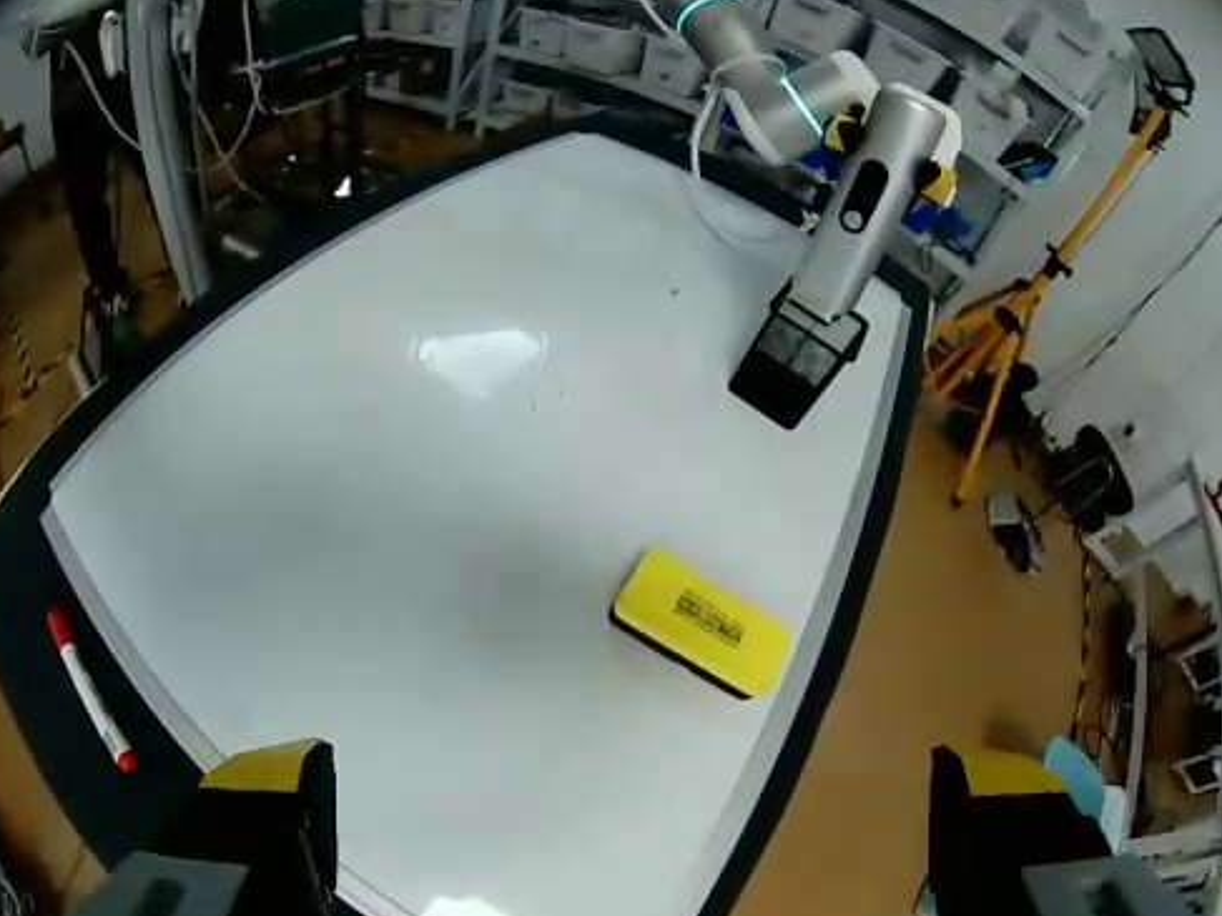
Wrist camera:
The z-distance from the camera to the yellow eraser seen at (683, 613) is 313mm.
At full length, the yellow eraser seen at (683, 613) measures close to 110mm.
